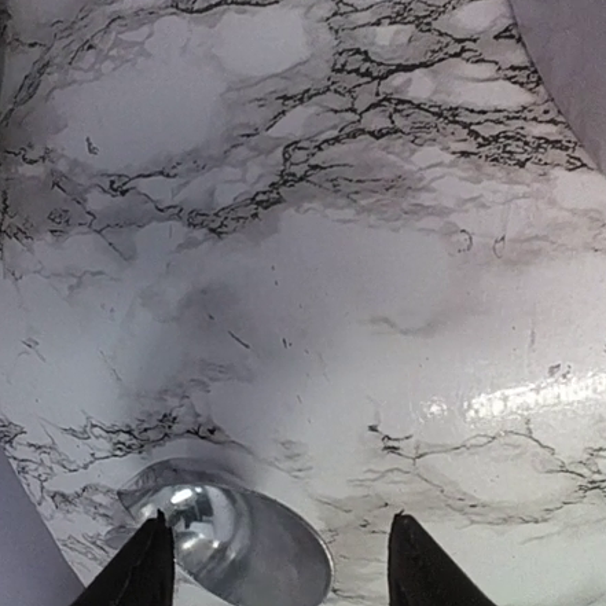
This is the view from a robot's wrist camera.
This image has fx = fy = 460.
In gripper-forward terms, how far away is the metal scoop located at (239, 553) from the tips? In m, please. No need to be exact. -> 0.06 metres
Calculate the end-effector-frame translation, excluding approach, that aligns the gripper with the metal scoop located at (239, 553). In m, please. No need to be exact. -> left: 0.02 metres / down: 0.10 metres
